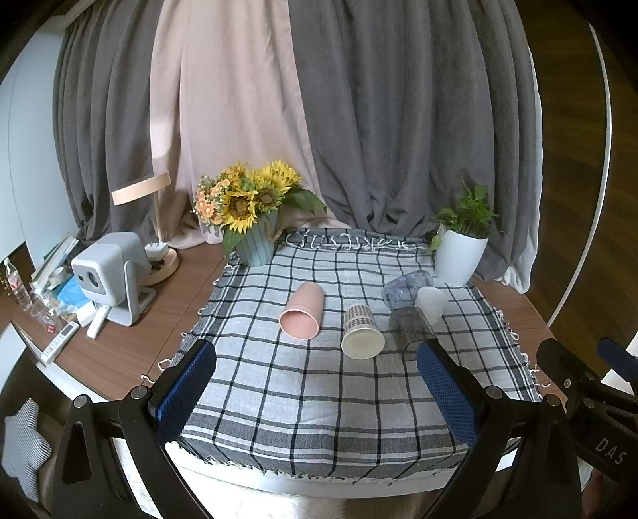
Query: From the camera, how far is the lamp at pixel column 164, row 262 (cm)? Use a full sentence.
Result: Relative to the camera, the lamp at pixel column 164, row 262 sits at a depth of 63.1 centimetres.
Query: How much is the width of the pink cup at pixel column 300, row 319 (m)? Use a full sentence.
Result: The real width of the pink cup at pixel column 300, row 319 is roughly 0.067 metres.
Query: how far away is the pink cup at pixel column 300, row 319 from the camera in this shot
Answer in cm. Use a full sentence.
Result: Looking through the camera, the pink cup at pixel column 300, row 319 is about 45.5 centimetres away.
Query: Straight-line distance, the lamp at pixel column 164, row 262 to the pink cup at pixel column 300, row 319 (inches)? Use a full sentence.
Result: The pink cup at pixel column 300, row 319 lies at a distance from the lamp at pixel column 164, row 262 of about 18.6 inches.
